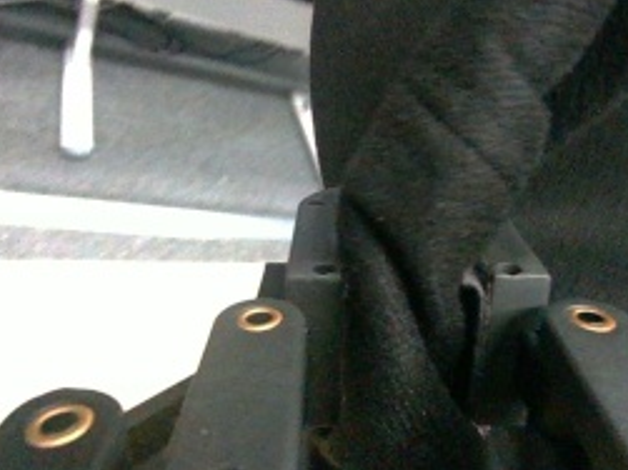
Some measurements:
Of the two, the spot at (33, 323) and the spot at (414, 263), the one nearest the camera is the spot at (414, 263).
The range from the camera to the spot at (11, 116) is 1.33 meters.
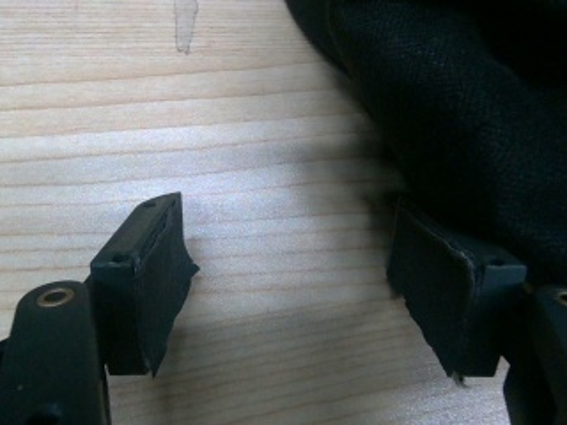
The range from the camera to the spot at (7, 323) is 0.10 meters.
